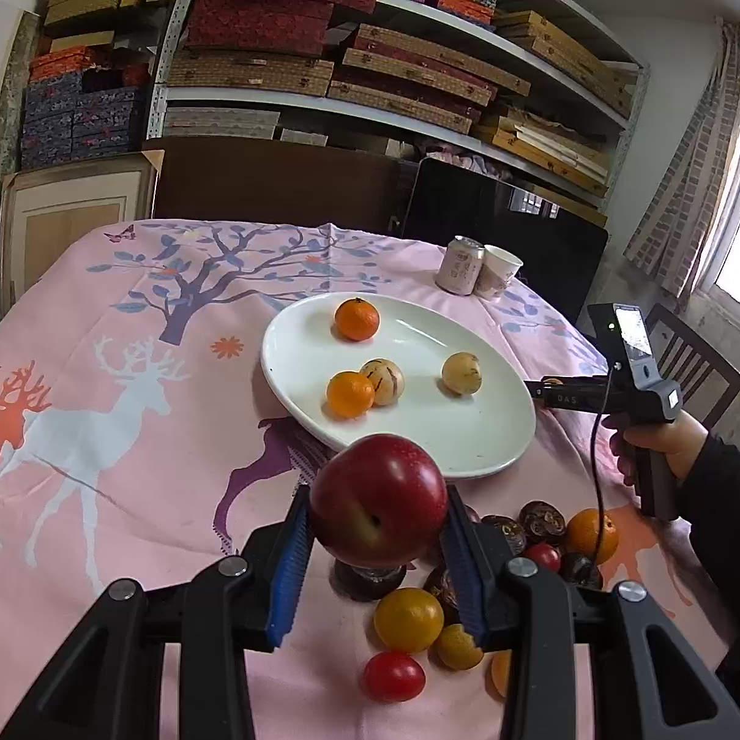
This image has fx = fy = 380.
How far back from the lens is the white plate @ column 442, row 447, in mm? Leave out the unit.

306

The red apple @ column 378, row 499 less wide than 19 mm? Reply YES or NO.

NO

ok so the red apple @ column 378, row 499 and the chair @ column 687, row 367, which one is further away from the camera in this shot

chair

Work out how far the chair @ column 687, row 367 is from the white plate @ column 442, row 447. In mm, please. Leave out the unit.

922

